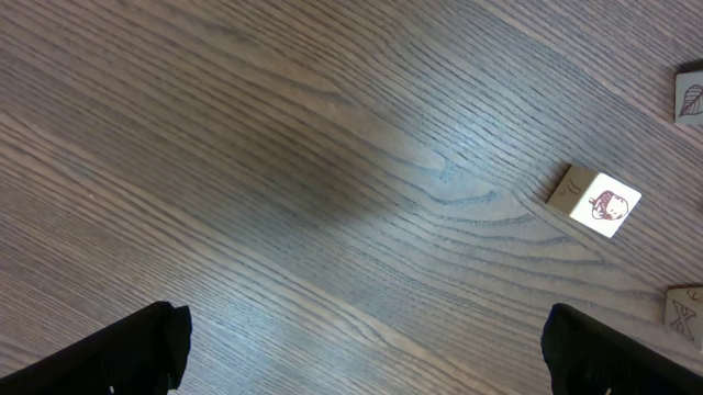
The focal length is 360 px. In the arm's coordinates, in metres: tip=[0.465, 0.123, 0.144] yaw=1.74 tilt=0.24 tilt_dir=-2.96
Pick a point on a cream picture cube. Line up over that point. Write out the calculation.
Cream picture cube: pixel (591, 196)
Going straight down, the gripper lands at: (352, 202)
Error right in the image ≈ 0.139 m
Error up in the image ≈ 0.012 m
Image right, in the arm's axes = (cos(yaw), sin(yaw)) = (cos(1.74), sin(1.74)) = (-0.168, 0.986)
Image up, in the arm's axes = (-sin(yaw), cos(yaw)) = (-0.986, -0.168)
Move = error right × image right + error up × image up = 0.139 × (-0.168, 0.986) + 0.012 × (-0.986, -0.168) = (-0.035, 0.135) m
Target = tip + move = (0.465, 0.123) + (-0.035, 0.135) = (0.430, 0.258) m
Length of the move = √((-0.035)² + 0.135²) = 0.139 m
Lined up before the move (within 0.02 m)? 0.139 ≥ 0.02, so no
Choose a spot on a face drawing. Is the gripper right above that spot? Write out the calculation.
Face drawing: pixel (611, 209)
Going straight down, the gripper lands at: (352, 202)
Error right in the image ≈ 0.151 m
Error up in the image ≈ 0.005 m
Image right, in the arm's axes = (cos(yaw), sin(yaw)) = (cos(1.74), sin(1.74)) = (-0.168, 0.986)
Image up, in the arm's axes = (-sin(yaw), cos(yaw)) = (-0.986, -0.168)
Move = error right × image right + error up × image up = 0.151 × (-0.168, 0.986) + 0.005 × (-0.986, -0.168) = (-0.030, 0.148) m
Target = tip + move = (0.465, 0.123) + (-0.030, 0.148) = (0.435, 0.271) m
Length of the move = √((-0.030)² + 0.148²) = 0.151 m
Lined up (within 0.02 m)? 0.151 ≥ 0.02, so no
